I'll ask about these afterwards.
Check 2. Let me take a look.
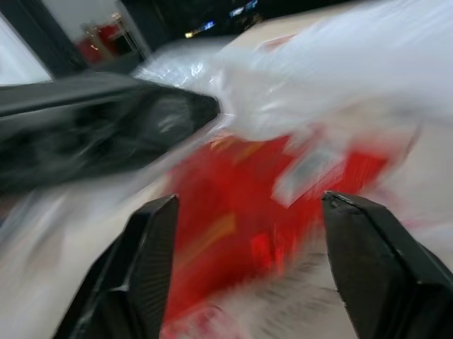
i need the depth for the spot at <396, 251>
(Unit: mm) 62
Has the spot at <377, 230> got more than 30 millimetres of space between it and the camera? Yes.
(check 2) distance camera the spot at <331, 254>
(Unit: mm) 91
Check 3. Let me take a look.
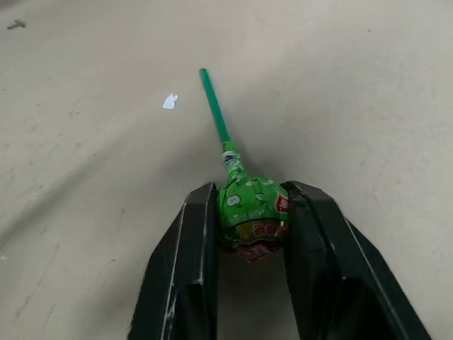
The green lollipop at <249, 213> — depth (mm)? 79
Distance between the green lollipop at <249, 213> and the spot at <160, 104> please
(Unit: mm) 68
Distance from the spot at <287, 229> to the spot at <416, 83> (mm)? 106
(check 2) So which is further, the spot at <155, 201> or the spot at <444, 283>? spot at <155, 201>
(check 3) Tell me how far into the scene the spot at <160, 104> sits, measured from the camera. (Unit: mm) 121
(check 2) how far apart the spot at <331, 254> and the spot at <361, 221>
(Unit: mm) 23
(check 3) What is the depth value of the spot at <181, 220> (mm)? 72
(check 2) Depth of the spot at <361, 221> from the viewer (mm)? 73
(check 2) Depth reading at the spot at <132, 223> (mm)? 72
